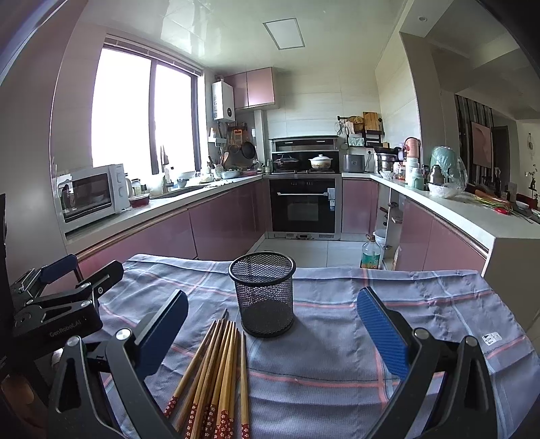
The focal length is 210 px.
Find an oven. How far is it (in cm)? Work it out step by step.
Pixel: (304, 206)
Endpoints: (271, 206), (340, 206)
Size in the image = 340 - 271 = 69 px
True size ≈ 81.9 cm
Depth = focal length × true size / size in the image = 210 × 81.9 / 69 = 249.3 cm
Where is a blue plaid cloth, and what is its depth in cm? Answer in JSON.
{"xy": [338, 338], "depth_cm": 25.4}
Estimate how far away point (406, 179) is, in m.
1.39
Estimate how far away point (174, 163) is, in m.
1.91
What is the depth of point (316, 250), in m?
2.21
